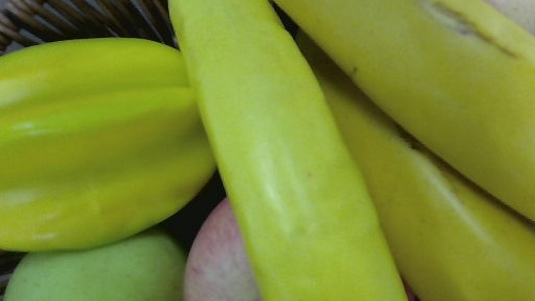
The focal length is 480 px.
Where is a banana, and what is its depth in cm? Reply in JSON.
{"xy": [489, 97], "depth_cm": 12.2}
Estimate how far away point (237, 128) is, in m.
0.127
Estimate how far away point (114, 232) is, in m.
0.172
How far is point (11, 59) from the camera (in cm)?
16.4
